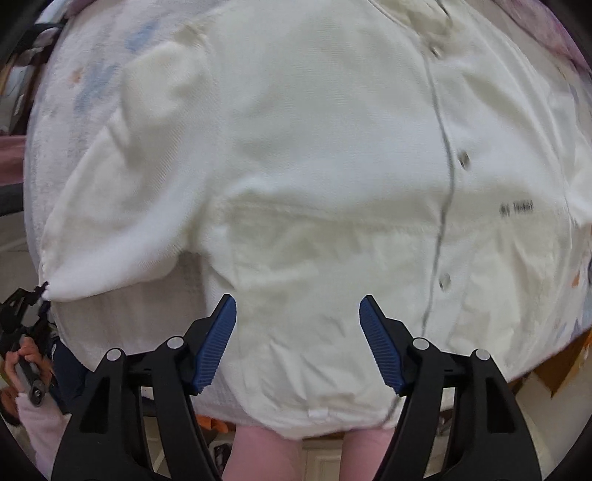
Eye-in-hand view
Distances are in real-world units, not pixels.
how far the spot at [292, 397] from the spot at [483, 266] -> roughly 253 millimeters
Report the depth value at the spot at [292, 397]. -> I'd say 210 millimeters.
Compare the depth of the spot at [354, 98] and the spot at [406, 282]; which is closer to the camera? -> The nearer one is the spot at [354, 98].
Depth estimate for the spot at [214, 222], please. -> 188 millimeters, roughly.
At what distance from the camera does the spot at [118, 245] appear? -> Its depth is about 197 millimeters.
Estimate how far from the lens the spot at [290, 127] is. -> I'd say 170 millimeters.
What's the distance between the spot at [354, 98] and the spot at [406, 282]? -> ~170 millimeters
